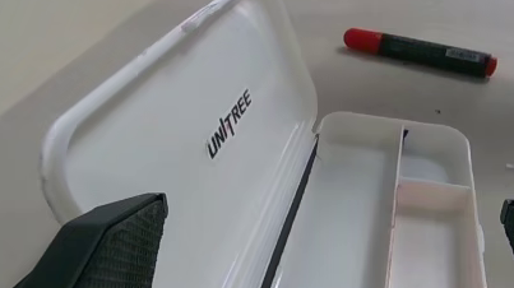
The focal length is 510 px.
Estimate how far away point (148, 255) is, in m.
0.093
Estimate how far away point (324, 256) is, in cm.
24.3
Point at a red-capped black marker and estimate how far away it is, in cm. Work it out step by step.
Pixel: (373, 42)
Endpoints: (344, 36), (495, 68)
Size in pixels = √((495 - 344)² + (68 - 36)²) = 154 px
Real size ≈ 13.6 cm
Depth = focal length · real size / size in pixels = 510 · 13.6 / 154 = 45.0 cm
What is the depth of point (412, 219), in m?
0.268
